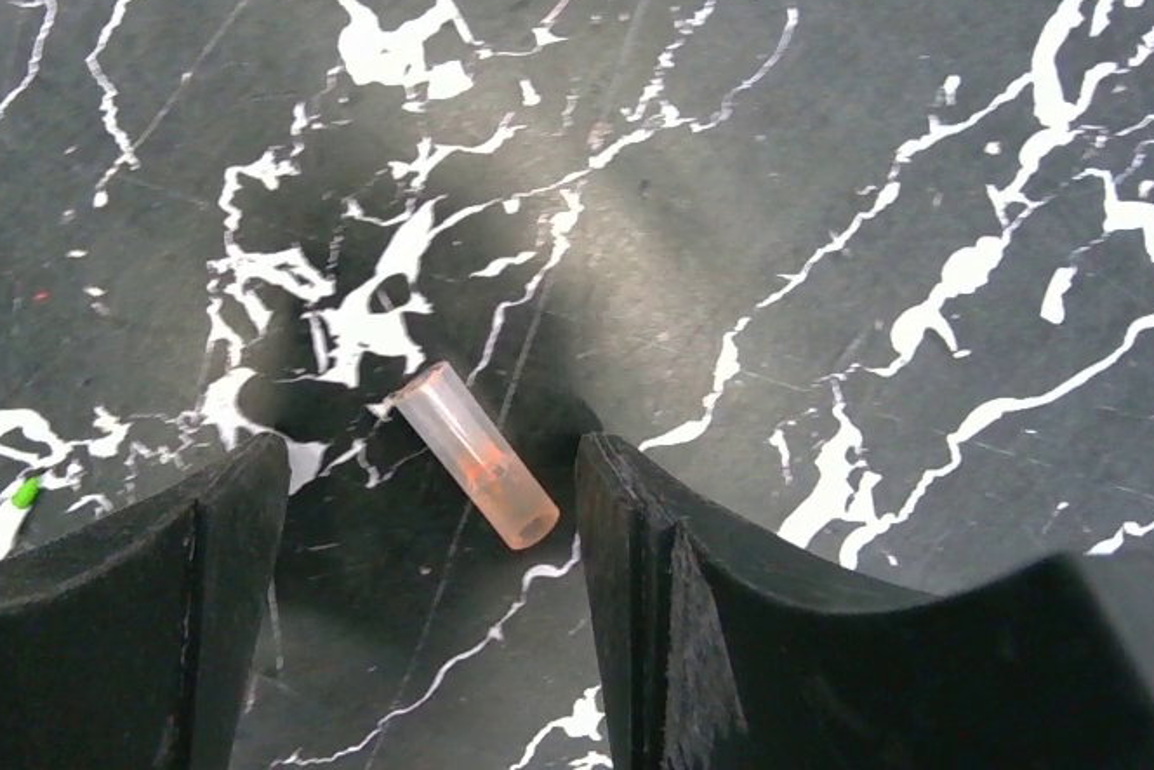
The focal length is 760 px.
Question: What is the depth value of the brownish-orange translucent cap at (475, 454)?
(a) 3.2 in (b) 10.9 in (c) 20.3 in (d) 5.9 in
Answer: (d) 5.9 in

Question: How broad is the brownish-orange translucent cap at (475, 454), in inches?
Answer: 0.5 in

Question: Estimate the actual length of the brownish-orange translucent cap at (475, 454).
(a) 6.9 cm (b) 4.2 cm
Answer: (b) 4.2 cm

